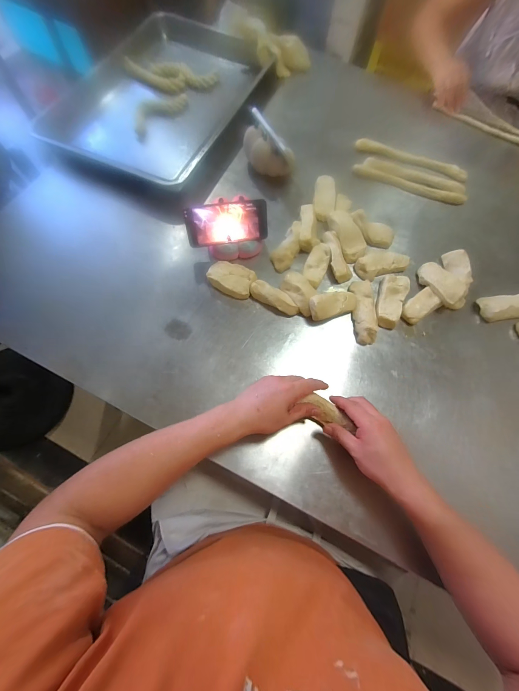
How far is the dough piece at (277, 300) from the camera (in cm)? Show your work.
Opposite edges: (250, 286), (299, 311)
Actual span across the line of sight ≈ 11.3 cm
Apparent span = √((299 - 250)² + (311 - 286)²) = 55 px
Focal length ≈ 270 px
Distance = focal length · actual span / apparent span = 270 · 11.3 / 55 = 55.5 cm
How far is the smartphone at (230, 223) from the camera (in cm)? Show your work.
Opposite edges: (186, 228), (267, 219)
Actual span across the line of sight ≈ 17.0 cm
Apparent span = √((267 - 186)² + (228 - 219)²) = 81 px
Distance = focal length · actual span / apparent span = 270 · 17.0 / 81 = 56.7 cm
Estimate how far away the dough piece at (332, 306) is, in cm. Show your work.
Opposite edges: (309, 310), (356, 299)
Actual span across the line of sight ≈ 9.5 cm
Apparent span = √((356 - 309)² + (310 - 299)²) = 48 px
Distance = focal length · actual span / apparent span = 270 · 9.5 / 48 = 53.4 cm
